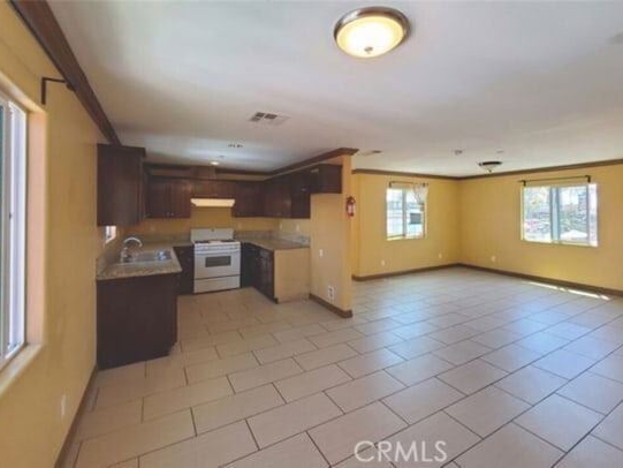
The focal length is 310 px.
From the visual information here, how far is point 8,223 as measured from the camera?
1.54 metres

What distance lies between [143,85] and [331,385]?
283cm

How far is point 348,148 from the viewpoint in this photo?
4.36m

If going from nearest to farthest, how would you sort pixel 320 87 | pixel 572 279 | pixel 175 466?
pixel 175 466, pixel 320 87, pixel 572 279

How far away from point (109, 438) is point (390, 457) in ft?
6.08

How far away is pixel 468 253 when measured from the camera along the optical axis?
8.23 m

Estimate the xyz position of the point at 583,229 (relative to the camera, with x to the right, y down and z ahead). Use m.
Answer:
(5.24, -0.08, 5.92)

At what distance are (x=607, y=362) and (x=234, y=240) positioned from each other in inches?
237

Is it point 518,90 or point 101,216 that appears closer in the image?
point 518,90

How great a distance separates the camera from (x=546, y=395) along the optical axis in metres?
2.55

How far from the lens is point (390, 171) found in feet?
23.0

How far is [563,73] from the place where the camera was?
2.05 meters

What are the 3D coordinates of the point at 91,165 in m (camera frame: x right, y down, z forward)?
(-1.96, -0.61, 2.85)

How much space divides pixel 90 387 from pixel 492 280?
7096 millimetres

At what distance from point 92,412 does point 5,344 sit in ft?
4.09

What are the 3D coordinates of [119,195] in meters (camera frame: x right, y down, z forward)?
(-1.90, -0.38, 3.16)

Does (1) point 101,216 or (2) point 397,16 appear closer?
(2) point 397,16

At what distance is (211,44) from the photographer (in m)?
1.76

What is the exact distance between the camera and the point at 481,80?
2158mm

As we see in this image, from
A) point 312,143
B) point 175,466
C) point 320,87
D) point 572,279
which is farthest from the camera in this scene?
point 572,279

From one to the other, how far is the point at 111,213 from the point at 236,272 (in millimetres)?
3235

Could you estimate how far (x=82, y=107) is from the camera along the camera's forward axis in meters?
2.49

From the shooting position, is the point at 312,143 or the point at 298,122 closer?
the point at 298,122
